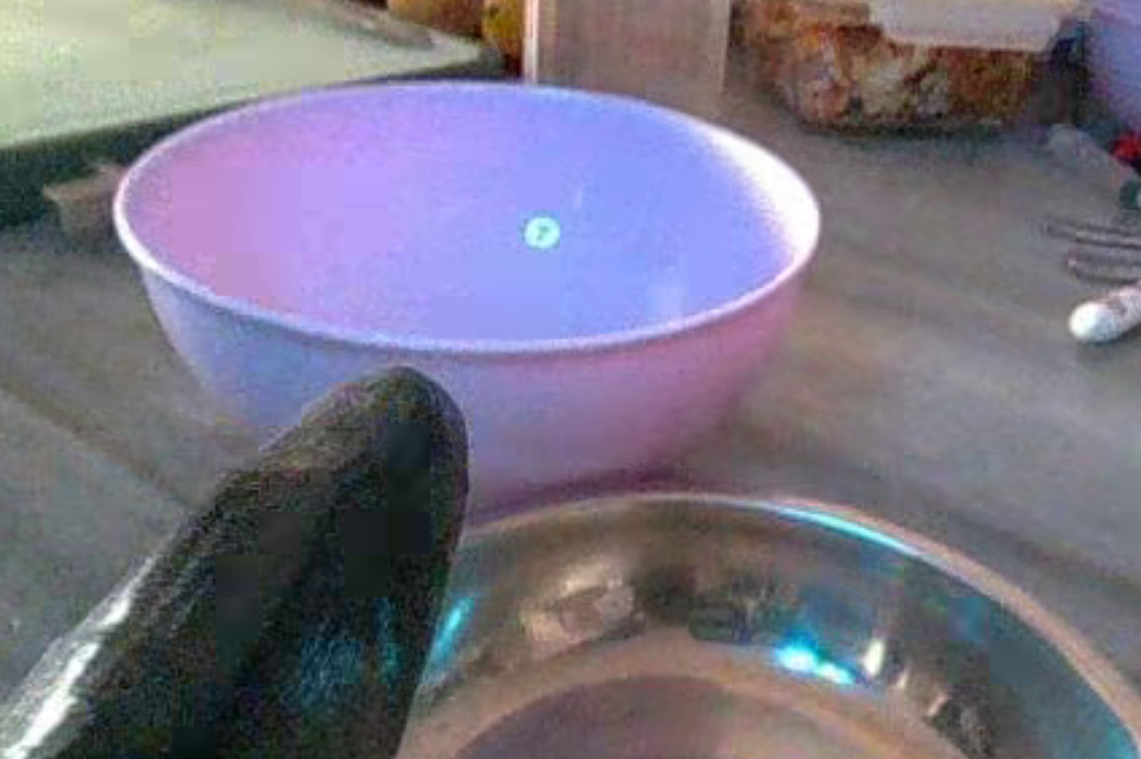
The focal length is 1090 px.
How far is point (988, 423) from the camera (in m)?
0.277
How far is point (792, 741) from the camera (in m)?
0.174
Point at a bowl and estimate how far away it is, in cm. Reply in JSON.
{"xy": [579, 259], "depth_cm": 27.7}
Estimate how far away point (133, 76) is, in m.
0.384
